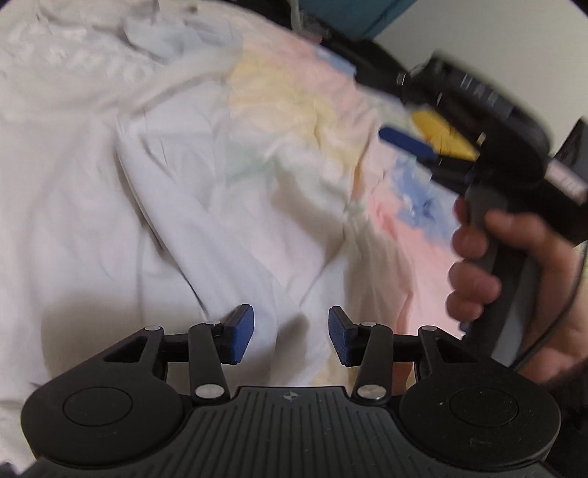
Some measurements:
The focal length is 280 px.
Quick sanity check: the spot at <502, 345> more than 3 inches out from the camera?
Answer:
Yes.
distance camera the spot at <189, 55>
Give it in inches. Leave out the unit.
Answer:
9.8
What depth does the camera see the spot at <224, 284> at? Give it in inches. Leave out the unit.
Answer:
6.3
